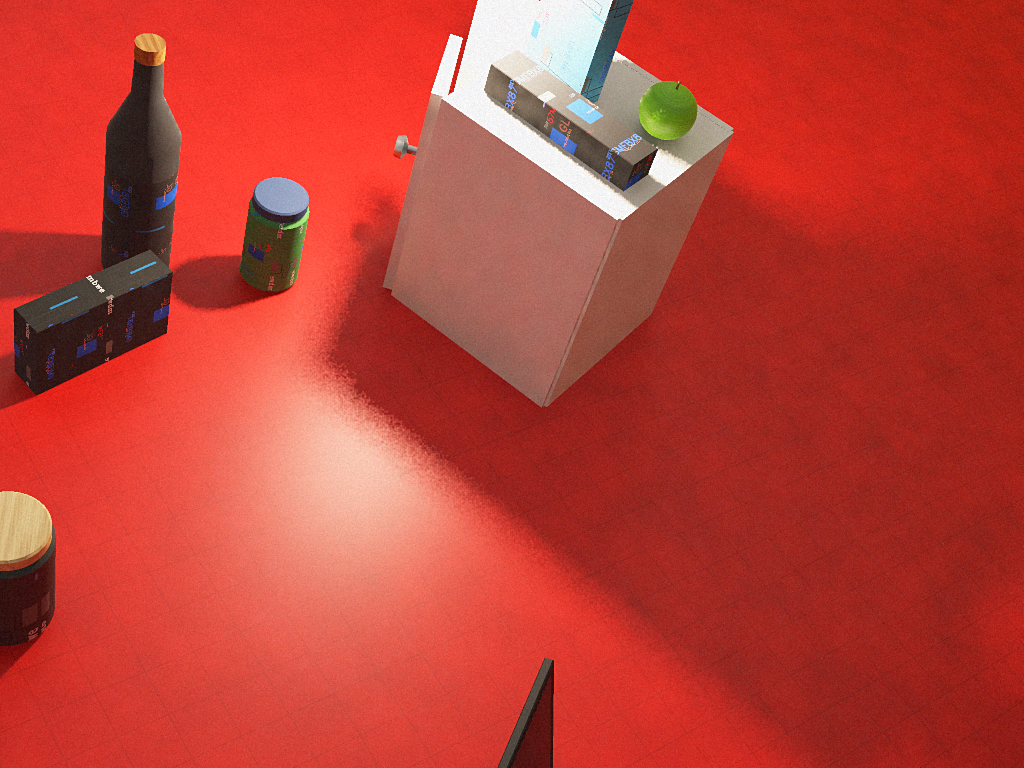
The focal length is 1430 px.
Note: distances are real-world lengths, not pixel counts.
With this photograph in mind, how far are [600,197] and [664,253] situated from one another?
227 millimetres

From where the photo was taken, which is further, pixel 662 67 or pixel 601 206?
pixel 662 67

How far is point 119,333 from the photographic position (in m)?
1.493

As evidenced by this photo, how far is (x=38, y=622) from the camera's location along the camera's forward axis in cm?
126.7

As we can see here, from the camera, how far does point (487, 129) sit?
4.768ft

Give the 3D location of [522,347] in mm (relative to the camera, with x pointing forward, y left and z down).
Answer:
(1589, -12, -41)

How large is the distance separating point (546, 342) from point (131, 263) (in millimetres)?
447

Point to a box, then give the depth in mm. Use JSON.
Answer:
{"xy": [91, 321], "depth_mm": 1444}

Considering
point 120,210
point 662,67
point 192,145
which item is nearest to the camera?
point 120,210

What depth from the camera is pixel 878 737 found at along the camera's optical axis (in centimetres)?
143.8

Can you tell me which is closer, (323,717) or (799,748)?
(323,717)

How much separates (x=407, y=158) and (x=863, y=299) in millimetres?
629

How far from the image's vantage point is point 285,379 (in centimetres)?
155.6

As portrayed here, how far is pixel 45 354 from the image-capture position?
4.675 feet

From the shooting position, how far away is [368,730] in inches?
51.46

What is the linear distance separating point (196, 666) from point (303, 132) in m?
0.786

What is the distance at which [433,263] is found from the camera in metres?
1.607

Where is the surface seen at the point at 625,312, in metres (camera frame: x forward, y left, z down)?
(1.654, -0.132, -0.083)
